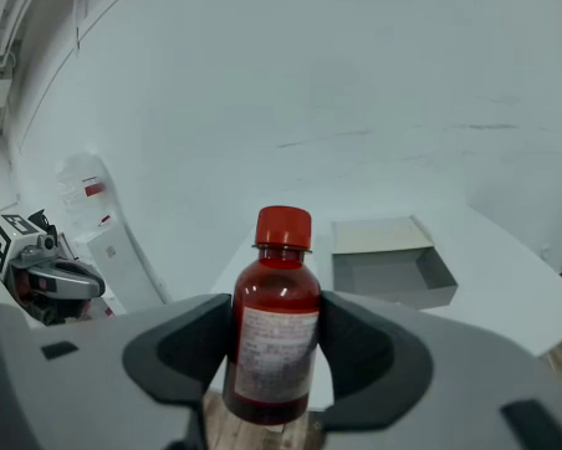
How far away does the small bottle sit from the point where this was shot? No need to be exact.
Roughly 0.09 m.
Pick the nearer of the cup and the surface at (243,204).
Not in frame.
